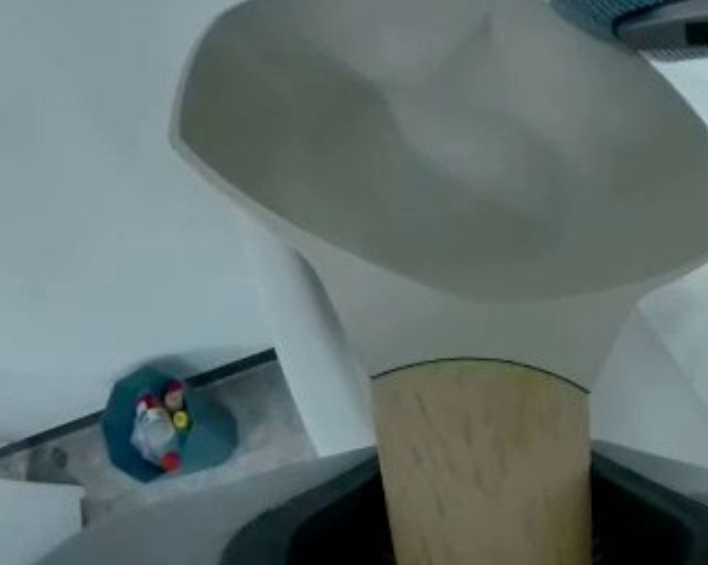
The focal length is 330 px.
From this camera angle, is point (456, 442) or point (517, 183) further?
point (517, 183)

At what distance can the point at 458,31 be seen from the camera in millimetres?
237

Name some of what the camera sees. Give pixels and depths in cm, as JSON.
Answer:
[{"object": "wooden handle", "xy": [480, 478], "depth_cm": 7.1}, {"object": "pan", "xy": [447, 163], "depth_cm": 22.4}]

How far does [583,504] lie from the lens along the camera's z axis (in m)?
0.06

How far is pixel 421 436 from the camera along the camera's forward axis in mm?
81

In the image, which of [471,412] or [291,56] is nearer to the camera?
[471,412]

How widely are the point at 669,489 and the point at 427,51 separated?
32.0 cm

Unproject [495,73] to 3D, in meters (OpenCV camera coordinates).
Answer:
(0.107, -0.180, 0.235)

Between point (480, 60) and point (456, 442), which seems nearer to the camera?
point (456, 442)

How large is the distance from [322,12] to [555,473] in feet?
0.99

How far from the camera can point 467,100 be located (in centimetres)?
24.2

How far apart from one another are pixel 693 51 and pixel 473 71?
0.570 ft

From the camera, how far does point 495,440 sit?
7.4 cm

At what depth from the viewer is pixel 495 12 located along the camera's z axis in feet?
0.71

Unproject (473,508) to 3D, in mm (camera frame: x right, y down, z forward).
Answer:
(25, 56, 68)

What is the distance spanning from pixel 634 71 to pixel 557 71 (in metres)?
0.06

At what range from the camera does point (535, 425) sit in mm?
72

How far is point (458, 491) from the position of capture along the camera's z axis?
0.235 ft
